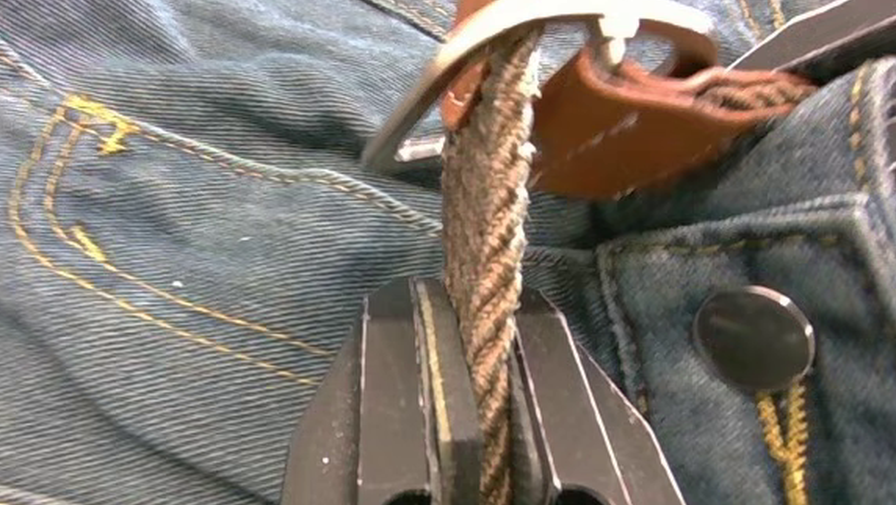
The button has a width of 1.5cm.
The range from the camera to the button is 8.2cm.
